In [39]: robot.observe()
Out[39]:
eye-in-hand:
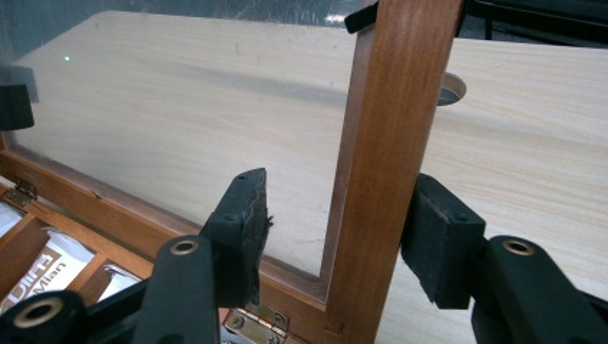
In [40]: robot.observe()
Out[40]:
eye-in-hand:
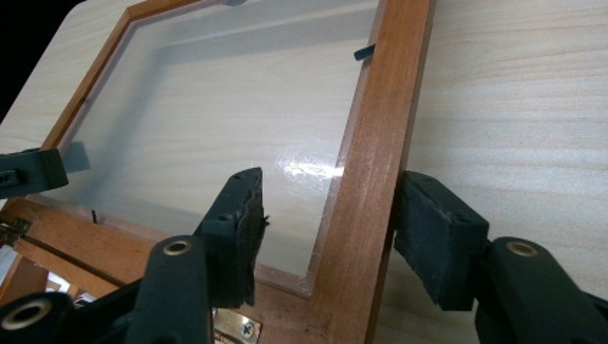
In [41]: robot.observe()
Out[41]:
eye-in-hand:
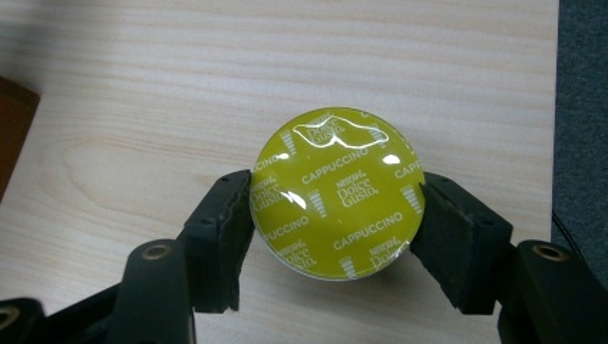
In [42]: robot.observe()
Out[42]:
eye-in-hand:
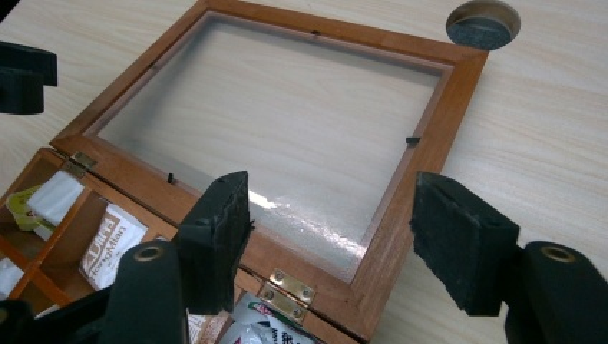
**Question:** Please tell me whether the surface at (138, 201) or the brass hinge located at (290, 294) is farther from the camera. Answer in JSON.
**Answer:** {"result": "surface at (138, 201)"}

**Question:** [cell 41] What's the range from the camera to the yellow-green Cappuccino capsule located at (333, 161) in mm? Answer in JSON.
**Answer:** {"result_mm": 82}

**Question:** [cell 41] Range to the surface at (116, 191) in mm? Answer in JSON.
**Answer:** {"result_mm": 143}

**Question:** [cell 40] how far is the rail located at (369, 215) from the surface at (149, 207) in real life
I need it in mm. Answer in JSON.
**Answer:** {"result_mm": 181}

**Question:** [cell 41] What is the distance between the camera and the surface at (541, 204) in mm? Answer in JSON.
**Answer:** {"result_mm": 119}

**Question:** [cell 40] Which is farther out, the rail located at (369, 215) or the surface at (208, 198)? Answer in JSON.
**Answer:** {"result": "surface at (208, 198)"}

